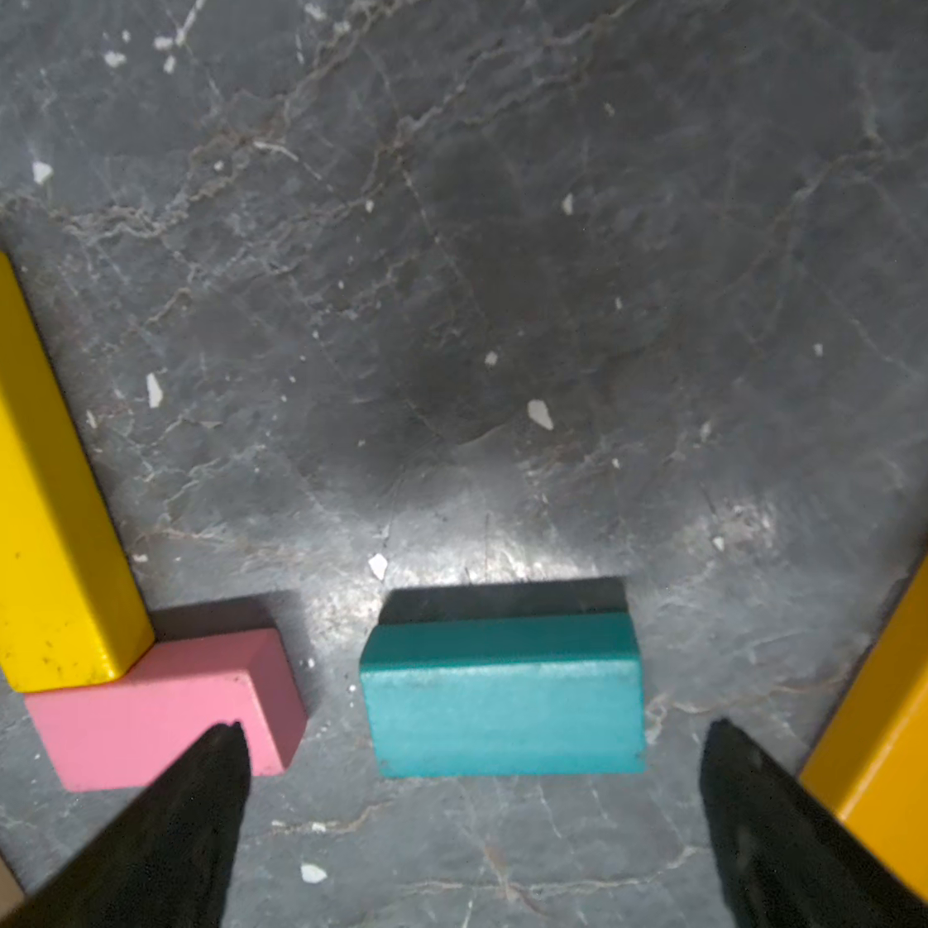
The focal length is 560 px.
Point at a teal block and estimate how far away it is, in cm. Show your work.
Pixel: (508, 695)
Edges: (366, 702), (642, 691)
Span in pixels = √((642 - 366)² + (702 - 691)²) = 276 px
Actual span ≈ 6.0 cm
Depth = focal length × actual span / span in pixels = 560 × 6.0 / 276 = 12.2 cm
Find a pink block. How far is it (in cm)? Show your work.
Pixel: (117, 729)
Edges: (39, 732), (299, 697)
Span in pixels = √((299 - 39)² + (732 - 697)²) = 262 px
Actual span ≈ 6.2 cm
Depth = focal length × actual span / span in pixels = 560 × 6.2 / 262 = 13.3 cm
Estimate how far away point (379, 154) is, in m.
0.105
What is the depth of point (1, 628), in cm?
12.7
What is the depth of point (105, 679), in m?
0.129
